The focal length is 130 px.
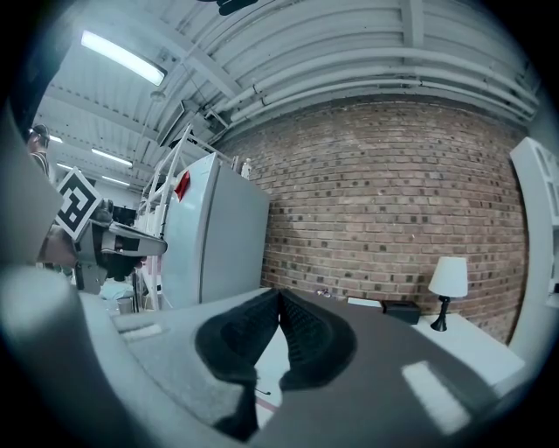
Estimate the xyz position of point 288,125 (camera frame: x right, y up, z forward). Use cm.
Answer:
(8.7, 100.8, 117.7)

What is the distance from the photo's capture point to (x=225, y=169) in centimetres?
63.7

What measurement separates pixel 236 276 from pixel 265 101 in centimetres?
158.8

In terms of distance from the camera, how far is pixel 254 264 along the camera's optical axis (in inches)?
34.97

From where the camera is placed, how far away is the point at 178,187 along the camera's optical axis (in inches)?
25.55

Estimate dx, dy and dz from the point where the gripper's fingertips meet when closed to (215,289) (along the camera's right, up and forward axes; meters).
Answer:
(-0.326, -0.283, 0.493)

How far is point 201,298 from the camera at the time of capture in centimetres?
52.5

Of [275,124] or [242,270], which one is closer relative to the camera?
[242,270]

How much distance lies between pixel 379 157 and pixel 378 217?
42.7 centimetres

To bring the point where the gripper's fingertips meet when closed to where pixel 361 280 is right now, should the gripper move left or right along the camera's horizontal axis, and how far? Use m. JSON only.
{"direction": "right", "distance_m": 0.497}

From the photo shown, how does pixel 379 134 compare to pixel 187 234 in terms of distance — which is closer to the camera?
pixel 187 234

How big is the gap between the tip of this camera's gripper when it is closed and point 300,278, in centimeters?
85.5

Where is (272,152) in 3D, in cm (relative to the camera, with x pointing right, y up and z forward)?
(-7.1, 69.5, 120.3)

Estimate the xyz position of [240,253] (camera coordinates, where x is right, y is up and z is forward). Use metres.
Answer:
(-0.239, -0.178, 0.769)

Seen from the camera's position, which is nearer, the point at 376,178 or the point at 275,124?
the point at 376,178

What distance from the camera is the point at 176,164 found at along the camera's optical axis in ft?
2.661

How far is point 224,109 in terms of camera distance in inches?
46.26

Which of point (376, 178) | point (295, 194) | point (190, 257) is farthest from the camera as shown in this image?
point (295, 194)

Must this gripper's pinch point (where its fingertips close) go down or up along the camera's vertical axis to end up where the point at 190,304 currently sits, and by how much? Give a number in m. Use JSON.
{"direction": "down", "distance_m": 0.315}

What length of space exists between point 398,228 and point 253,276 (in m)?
0.988

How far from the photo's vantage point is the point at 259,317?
81 mm

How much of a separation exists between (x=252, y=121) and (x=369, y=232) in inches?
72.26

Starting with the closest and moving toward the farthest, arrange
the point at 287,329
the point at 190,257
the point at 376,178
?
the point at 287,329 → the point at 190,257 → the point at 376,178

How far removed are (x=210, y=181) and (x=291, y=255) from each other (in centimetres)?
70.4

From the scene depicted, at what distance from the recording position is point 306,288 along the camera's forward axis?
2.776 feet

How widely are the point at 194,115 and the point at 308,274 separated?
2.286 meters

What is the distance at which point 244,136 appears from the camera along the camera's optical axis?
4.979 ft
